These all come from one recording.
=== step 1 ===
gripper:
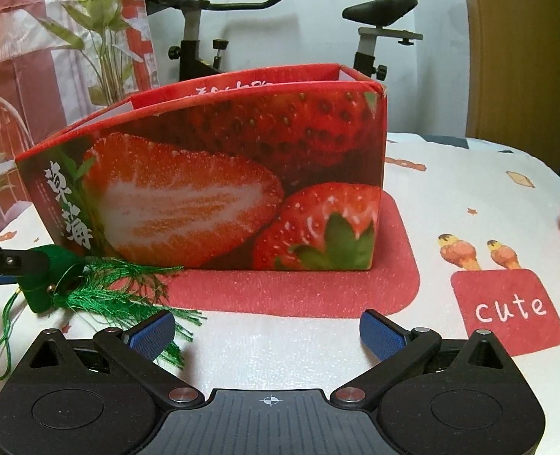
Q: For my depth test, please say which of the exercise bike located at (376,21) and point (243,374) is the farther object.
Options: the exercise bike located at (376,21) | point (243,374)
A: the exercise bike located at (376,21)
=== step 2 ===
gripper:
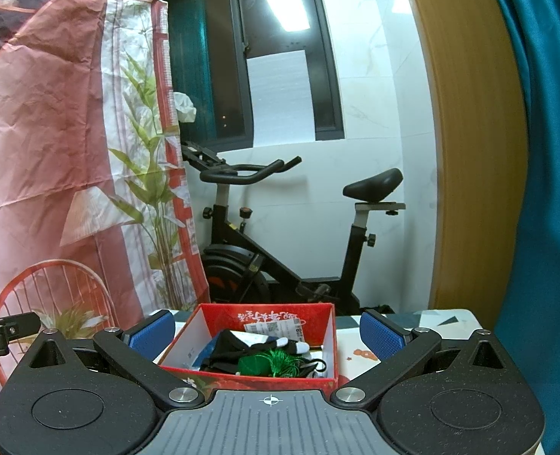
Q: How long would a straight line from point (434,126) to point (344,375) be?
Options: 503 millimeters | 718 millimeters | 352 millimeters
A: 718 millimeters
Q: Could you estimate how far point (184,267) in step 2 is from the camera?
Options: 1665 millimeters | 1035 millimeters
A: 1035 millimeters
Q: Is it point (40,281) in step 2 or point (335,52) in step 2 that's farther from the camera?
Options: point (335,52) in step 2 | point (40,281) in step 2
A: point (335,52) in step 2
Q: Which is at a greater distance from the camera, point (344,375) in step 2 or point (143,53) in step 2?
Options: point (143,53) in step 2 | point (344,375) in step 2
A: point (143,53) in step 2
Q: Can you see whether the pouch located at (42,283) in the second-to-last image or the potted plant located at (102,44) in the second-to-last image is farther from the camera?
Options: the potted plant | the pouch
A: the potted plant
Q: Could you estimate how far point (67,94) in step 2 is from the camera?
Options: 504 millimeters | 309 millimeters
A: 504 millimeters
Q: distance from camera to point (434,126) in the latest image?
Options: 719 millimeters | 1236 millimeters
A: 719 millimeters
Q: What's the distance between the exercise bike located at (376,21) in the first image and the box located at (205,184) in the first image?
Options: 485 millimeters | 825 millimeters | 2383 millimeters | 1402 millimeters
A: 825 millimeters
